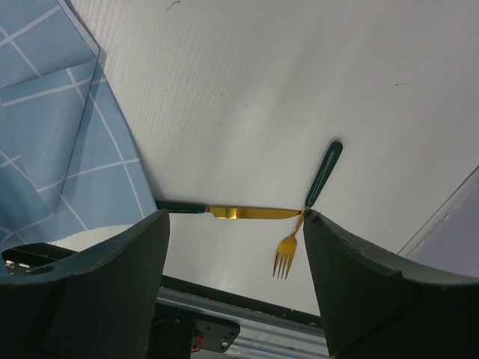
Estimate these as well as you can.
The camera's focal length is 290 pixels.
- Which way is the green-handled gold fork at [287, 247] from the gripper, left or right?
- Right.
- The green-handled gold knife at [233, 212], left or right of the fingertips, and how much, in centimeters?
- Left by 0.4cm.
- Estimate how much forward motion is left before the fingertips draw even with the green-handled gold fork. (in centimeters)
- ~8.8cm.
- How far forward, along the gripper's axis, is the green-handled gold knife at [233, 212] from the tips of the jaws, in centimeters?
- ~10.7cm.
